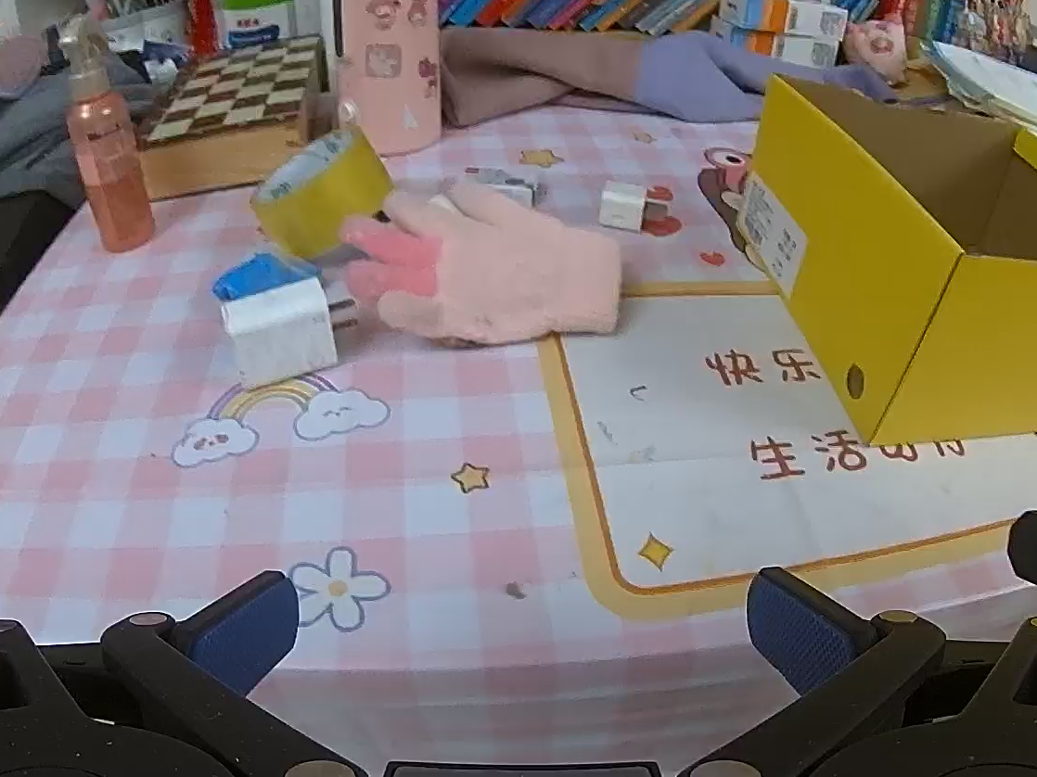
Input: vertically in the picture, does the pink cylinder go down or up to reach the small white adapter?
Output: down
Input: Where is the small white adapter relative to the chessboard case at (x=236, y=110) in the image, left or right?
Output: right
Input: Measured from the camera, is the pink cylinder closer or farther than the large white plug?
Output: farther
